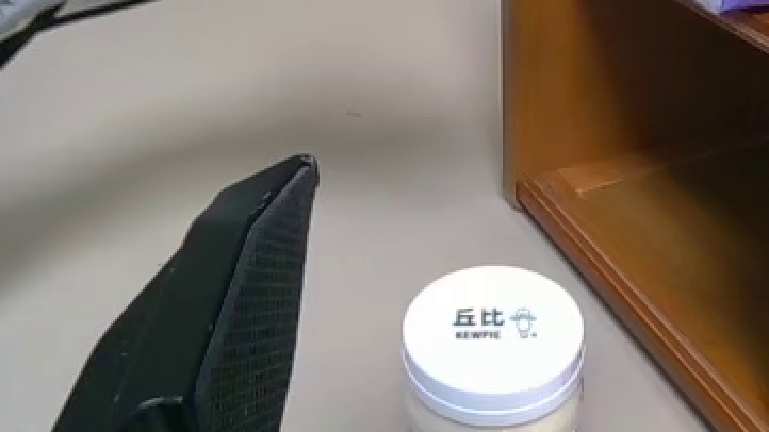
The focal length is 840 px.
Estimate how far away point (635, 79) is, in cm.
38.4
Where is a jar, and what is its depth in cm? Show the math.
Position in the image: (491, 333)
Opposite edges: (407, 409), (578, 409)
Span in pixels = 578 - 407 = 171 px
Actual span ≈ 4.6 cm
Distance from the camera = focal length × actual span / span in pixels = 840 × 4.6 / 171 = 22.6 cm
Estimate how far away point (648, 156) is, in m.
0.407
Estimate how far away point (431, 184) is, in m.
0.425
